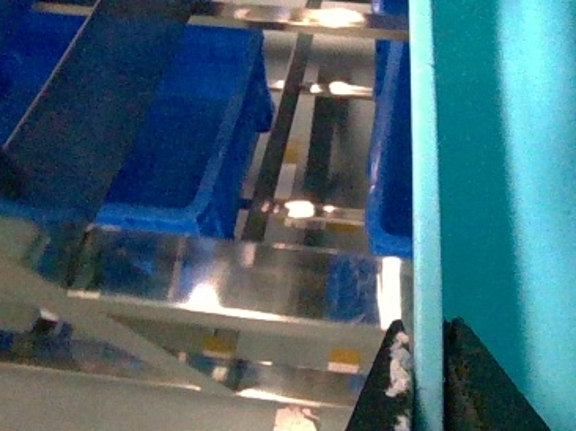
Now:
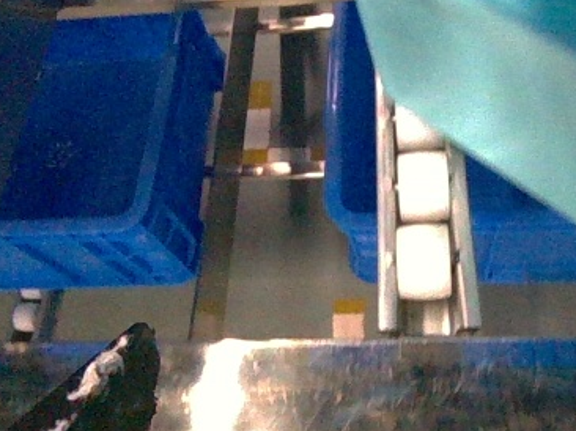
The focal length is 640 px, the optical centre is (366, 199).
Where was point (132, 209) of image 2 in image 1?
[193, 204]
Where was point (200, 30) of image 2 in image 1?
[262, 78]
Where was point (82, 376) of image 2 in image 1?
on the gripper
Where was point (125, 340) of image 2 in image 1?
on the gripper
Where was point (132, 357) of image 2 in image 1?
on the gripper
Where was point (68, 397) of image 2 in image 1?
on the gripper
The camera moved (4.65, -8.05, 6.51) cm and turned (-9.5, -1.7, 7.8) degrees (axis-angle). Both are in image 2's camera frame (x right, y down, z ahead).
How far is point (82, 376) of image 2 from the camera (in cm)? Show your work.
Same point in image 1: it moves with the camera, so can't triangulate
Estimated depth ≈ 8.2 cm
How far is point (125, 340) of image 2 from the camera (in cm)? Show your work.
Same point in image 1: it moves with the camera, so can't triangulate
Estimated depth ≈ 8.8 cm
